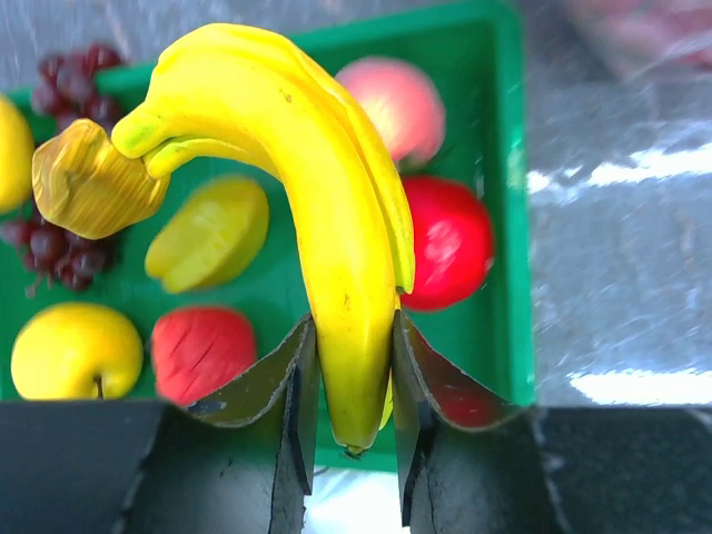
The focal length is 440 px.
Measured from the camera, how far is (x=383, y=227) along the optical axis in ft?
0.45

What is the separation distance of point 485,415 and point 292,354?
0.05m

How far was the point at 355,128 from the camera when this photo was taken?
0.479 ft

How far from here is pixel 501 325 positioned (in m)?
0.24

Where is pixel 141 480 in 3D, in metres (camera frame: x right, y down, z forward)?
(-0.016, 0.015, 0.031)

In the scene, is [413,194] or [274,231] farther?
[274,231]

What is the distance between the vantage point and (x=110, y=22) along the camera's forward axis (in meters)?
0.35

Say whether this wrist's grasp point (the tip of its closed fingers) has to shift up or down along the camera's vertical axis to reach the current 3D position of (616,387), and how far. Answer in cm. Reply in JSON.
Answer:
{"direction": "down", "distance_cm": 5.4}

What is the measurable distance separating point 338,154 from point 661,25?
0.24 m

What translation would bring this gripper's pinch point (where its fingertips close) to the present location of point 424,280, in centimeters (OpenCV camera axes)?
(3.3, -1.2, 7.2)

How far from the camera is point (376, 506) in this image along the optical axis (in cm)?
28.1

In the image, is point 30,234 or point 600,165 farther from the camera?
point 30,234

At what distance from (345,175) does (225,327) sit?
0.598 feet

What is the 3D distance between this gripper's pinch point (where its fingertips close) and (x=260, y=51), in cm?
10.2

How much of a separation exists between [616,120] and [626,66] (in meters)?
0.03

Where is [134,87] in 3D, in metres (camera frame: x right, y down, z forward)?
(-0.145, -0.115, 0.274)

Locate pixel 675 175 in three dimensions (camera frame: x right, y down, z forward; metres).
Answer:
(0.181, -0.054, 0.250)

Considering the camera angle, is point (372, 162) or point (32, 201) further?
point (32, 201)

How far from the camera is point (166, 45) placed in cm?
33.7

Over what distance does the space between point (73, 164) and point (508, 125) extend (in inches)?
7.56

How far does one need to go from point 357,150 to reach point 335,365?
0.07m

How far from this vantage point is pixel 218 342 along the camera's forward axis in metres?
0.28

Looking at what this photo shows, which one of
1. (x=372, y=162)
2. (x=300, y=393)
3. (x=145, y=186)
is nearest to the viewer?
(x=300, y=393)

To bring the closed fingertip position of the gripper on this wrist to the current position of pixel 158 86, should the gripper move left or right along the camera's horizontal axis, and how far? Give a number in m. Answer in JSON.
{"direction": "left", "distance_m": 0.076}

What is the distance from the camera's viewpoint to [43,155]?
165mm

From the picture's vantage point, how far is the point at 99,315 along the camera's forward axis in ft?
1.01

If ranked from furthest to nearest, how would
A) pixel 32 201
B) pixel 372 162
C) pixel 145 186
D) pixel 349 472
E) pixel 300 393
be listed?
pixel 32 201, pixel 349 472, pixel 145 186, pixel 372 162, pixel 300 393
